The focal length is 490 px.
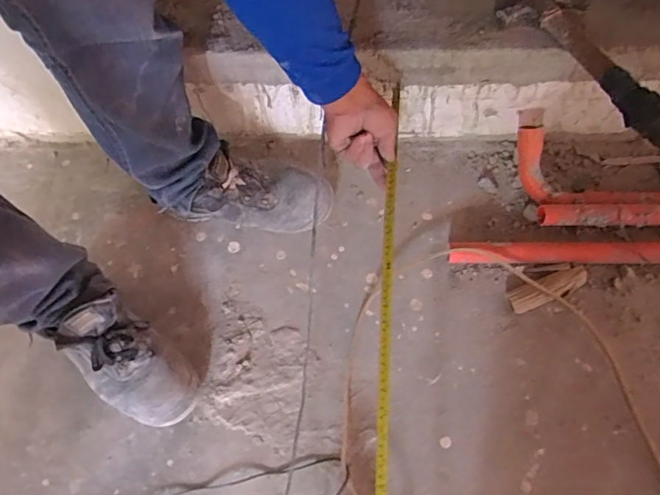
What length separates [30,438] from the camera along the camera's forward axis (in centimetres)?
70.7

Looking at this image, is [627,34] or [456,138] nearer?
[627,34]

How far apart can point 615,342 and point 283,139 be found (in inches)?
24.73

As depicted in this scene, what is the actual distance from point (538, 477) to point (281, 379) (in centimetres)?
37.3

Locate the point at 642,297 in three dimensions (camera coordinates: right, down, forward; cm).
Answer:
(48.5, 7.7, 75.6)

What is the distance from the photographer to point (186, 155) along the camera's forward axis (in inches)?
26.28

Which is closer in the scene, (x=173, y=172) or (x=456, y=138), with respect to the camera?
(x=173, y=172)

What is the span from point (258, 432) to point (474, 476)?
30.1 cm

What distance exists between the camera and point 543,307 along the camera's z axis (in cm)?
74.8

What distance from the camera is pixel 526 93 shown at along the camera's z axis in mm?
739

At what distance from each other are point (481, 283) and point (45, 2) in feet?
2.148

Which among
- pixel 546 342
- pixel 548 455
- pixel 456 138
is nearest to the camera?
pixel 548 455

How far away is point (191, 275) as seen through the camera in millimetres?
800

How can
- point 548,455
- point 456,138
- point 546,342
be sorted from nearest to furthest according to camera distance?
point 548,455
point 546,342
point 456,138

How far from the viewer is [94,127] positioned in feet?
2.004

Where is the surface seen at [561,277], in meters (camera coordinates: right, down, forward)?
(0.361, 0.046, 0.760)

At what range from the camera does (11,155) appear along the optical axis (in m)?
0.908

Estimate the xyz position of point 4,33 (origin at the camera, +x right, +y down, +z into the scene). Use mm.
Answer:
(-465, -305, 696)

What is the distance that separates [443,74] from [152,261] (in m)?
0.548

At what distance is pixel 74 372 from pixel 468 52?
743 mm

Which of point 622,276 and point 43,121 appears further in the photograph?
point 43,121

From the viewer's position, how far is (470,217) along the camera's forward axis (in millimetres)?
812

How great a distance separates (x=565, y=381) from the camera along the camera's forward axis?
2.295 feet
